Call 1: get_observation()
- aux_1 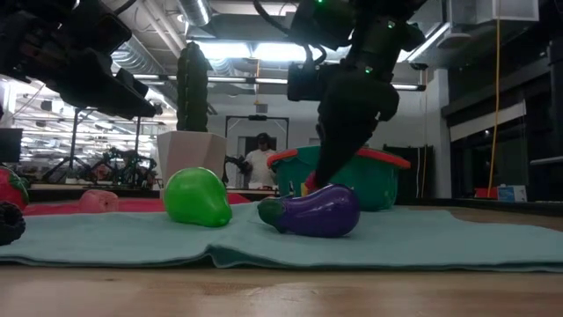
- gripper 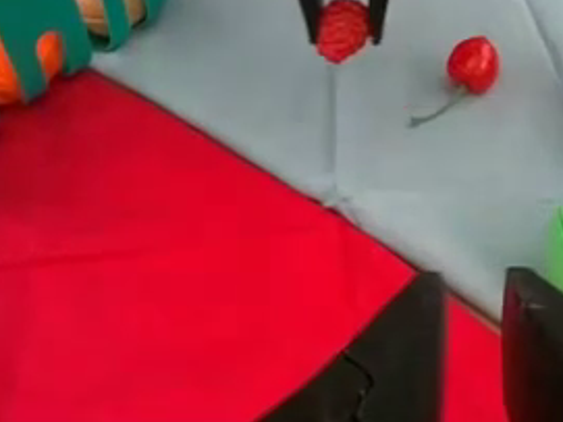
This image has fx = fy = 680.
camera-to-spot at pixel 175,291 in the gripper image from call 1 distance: 25.0 centimeters.
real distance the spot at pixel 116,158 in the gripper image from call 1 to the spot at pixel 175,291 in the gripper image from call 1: 8.2 centimeters.
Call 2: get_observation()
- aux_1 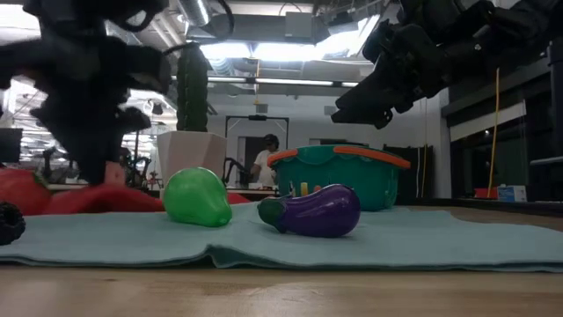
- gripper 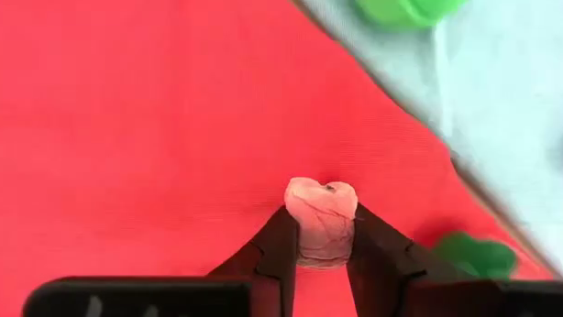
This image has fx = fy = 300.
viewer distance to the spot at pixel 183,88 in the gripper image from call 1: 33.4 centimeters.
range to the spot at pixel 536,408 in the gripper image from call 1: 7.9 centimeters.
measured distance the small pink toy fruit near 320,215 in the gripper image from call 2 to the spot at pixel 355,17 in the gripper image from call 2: 8.5 centimeters.
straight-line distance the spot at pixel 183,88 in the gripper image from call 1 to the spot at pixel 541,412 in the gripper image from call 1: 28.0 centimeters.
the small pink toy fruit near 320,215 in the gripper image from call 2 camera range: 9.1 centimeters.
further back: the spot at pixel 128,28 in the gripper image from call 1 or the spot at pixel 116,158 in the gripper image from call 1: The spot at pixel 128,28 in the gripper image from call 1.
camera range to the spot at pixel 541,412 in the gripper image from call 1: 7.8 centimeters.
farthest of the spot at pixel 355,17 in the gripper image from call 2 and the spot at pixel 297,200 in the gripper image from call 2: The spot at pixel 355,17 in the gripper image from call 2.
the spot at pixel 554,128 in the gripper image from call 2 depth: 13.0 centimeters.
